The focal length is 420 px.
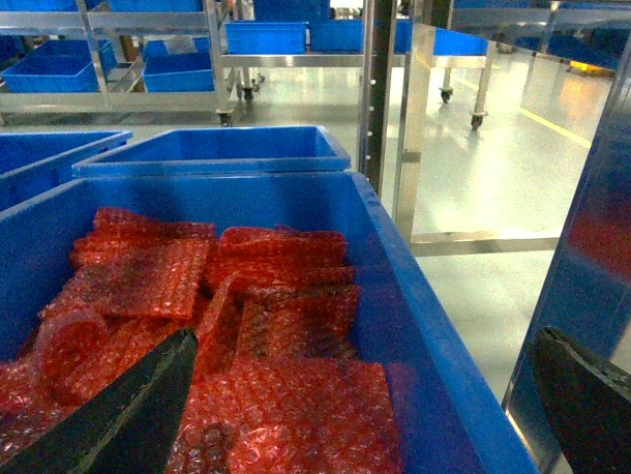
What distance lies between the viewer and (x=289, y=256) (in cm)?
43.9

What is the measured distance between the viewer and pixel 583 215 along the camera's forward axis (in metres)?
0.180

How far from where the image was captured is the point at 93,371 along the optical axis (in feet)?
0.942

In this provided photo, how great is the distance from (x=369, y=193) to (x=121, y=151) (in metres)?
0.412

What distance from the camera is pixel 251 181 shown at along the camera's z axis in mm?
508

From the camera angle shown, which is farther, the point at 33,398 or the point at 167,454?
the point at 33,398

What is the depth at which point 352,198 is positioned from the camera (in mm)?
470

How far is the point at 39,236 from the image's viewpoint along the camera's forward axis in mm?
409

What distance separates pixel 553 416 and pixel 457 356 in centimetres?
9.0

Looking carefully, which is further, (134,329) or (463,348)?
(134,329)

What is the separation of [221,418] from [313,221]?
320mm

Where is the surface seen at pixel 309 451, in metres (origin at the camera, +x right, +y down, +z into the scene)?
(-0.003, 0.110, 0.210)

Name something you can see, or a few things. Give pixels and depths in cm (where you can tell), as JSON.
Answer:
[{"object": "polished floor", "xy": [481, 165]}, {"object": "red bubble-wrap pouches", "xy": [275, 331], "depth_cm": 36.5}]

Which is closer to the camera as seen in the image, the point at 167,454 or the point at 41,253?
the point at 167,454

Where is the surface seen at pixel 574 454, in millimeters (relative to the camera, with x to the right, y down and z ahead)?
(54, 45, 84)

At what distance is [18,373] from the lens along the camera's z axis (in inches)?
10.98

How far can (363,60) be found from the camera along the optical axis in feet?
2.443
